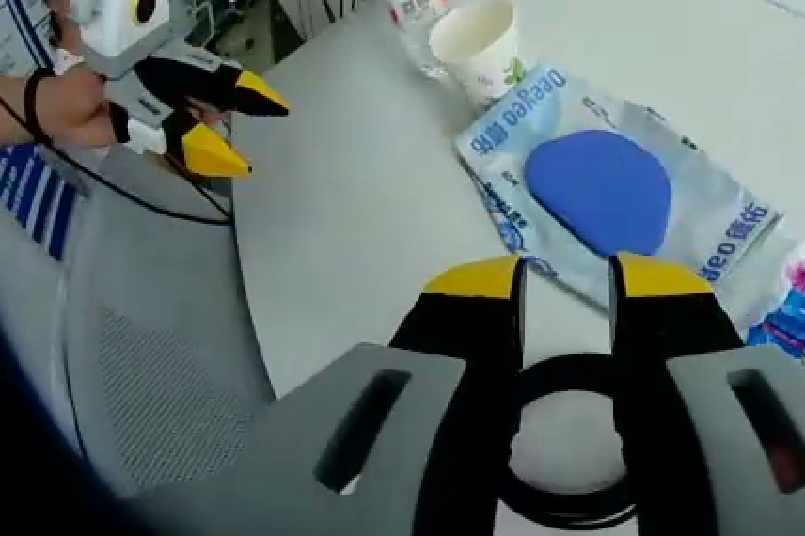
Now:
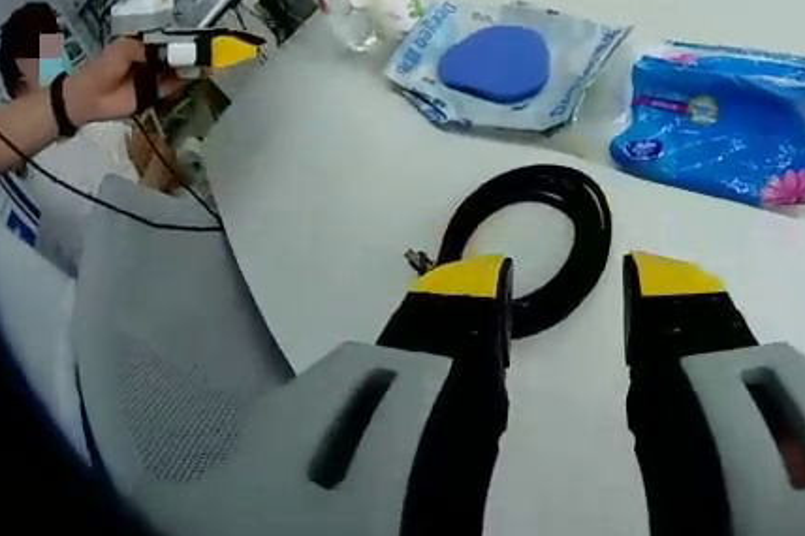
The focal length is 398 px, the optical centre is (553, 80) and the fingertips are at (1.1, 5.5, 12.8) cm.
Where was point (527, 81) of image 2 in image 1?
[635, 239]
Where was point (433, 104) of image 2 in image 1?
[510, 218]
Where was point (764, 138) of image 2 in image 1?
out of view
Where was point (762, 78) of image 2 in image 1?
out of view
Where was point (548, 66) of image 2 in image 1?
[665, 226]
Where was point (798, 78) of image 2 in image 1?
out of view
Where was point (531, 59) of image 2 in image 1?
[647, 204]
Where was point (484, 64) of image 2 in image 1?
[586, 187]
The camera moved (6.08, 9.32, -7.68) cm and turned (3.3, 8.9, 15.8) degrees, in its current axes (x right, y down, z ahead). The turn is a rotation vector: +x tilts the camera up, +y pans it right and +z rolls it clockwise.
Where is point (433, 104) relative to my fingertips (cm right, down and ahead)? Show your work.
Same point in image 1: (510, 218)
Lens distortion: small
With the camera's turn undone = (510, 218) rotated by (-3.3, -8.9, -15.8) degrees = (490, 263)
Disparity in y = 263 - 104 = 159 px
Pixels from centre = 263 - 80 = 183 px
Depth = (focal length * move down - pixels from centre * move ahead) / disparity = (398 * 9.32 - 183 * (-7.68)) / 159 = (3709.36 - (-1405.44)) / 159 = 5114.8 / 159 = 32.2 cm
Right of the camera ≈ -10.1 cm
Down from the camera ≈ 2.0 cm
Offset = (right, down, depth) - fingertips = (-10.1, 2.0, 32.2) - (1.1, 5.5, 12.8) = (-11.2, -3.5, 19.4) cm
Between the fingers? no
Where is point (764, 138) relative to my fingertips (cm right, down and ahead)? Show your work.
Same point in image 1: out of view, so can't triangulate
Depth ≈ 20.1 cm
Right of the camera ≈ 11.9 cm
Down from the camera ≈ 3.3 cm
Offset = (right, down, depth) - fingertips = (11.9, 3.3, 20.1) - (1.1, 5.5, 12.8) = (10.8, -2.2, 7.3) cm
Between the fingers? no
